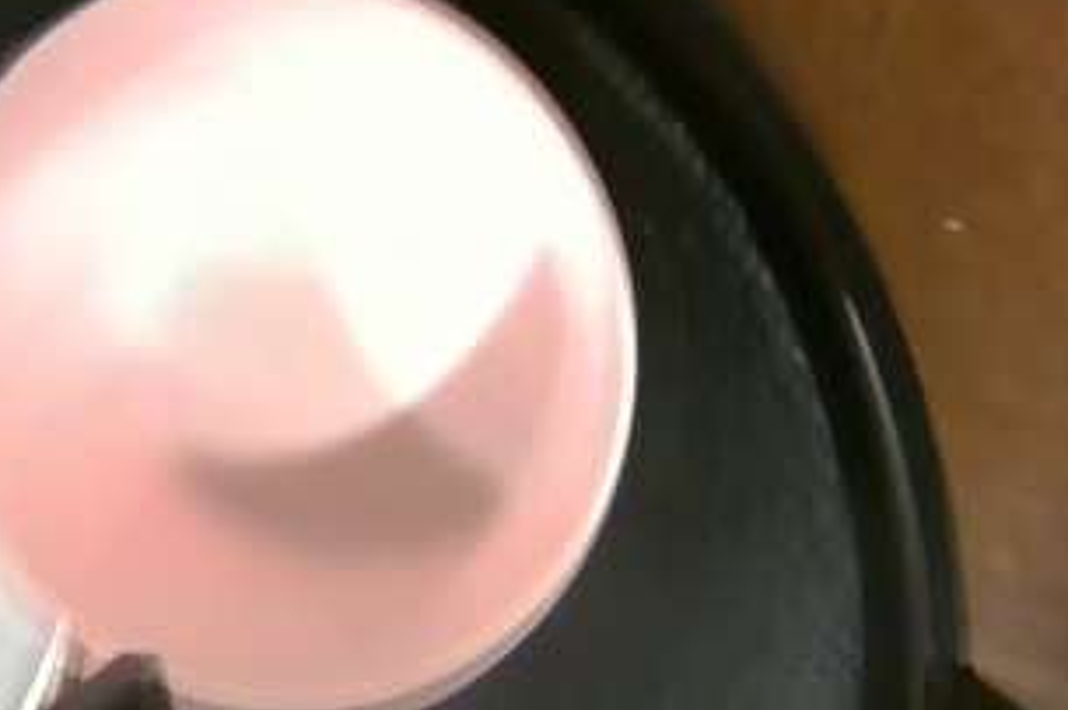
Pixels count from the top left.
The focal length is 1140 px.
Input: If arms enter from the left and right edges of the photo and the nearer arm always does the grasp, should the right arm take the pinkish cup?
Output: No.
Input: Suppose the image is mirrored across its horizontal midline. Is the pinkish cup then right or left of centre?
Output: Left.
